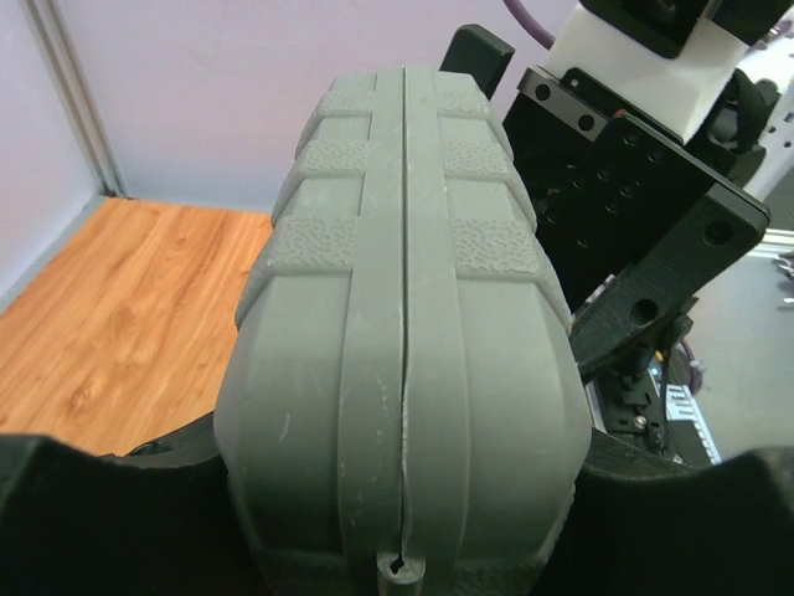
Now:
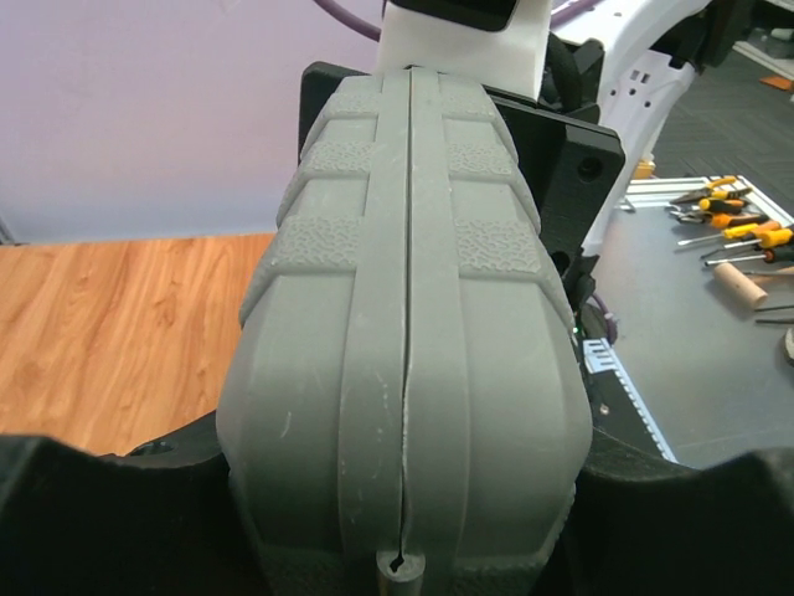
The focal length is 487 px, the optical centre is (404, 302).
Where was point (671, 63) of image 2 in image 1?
out of view
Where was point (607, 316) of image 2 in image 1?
[692, 363]
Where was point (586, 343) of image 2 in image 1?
[667, 387]
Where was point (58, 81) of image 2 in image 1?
[193, 53]
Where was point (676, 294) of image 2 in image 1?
[774, 354]
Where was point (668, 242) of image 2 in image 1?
[772, 298]
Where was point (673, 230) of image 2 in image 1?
[779, 285]
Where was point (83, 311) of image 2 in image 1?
[177, 268]
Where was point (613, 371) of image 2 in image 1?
[692, 422]
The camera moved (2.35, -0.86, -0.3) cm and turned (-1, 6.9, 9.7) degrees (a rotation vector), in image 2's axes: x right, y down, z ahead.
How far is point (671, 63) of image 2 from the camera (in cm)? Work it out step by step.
In image 1: out of view, so can't triangulate
Estimated depth ≈ 42.4 cm
